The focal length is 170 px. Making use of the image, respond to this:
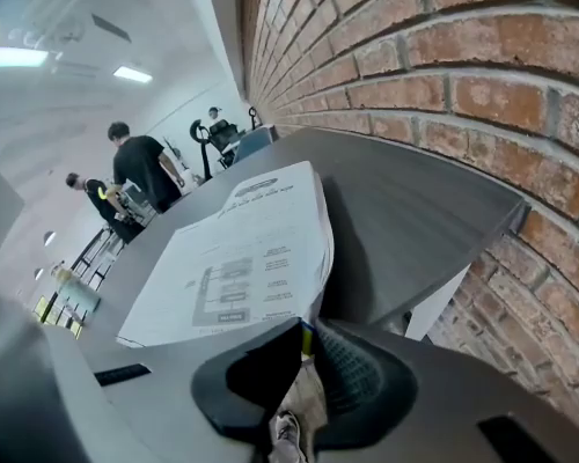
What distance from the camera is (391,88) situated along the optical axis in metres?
0.200

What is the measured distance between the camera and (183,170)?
4398 millimetres

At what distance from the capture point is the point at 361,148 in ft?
0.989

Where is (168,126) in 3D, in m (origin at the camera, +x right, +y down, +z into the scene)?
(-3.133, -2.634, 3.687)

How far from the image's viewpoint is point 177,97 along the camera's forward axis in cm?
335.1

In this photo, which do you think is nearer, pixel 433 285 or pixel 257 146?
pixel 433 285

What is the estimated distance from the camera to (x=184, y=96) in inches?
133.19

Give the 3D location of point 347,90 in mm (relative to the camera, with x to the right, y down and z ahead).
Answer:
(121, -309, 309)

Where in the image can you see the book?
(240, 251)

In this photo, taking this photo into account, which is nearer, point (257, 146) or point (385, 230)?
point (385, 230)

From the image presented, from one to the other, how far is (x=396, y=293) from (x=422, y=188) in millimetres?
129

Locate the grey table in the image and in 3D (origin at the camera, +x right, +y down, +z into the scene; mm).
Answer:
(419, 211), at (123, -20, 140)

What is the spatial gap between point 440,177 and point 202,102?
5.194 metres

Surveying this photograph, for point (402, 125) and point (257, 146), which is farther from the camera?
point (257, 146)

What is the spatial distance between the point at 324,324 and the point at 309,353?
27 millimetres

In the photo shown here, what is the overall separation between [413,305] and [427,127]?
0.233 metres

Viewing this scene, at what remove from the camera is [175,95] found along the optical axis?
3.298 metres

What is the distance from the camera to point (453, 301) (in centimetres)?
28.7

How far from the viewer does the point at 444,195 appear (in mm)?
136
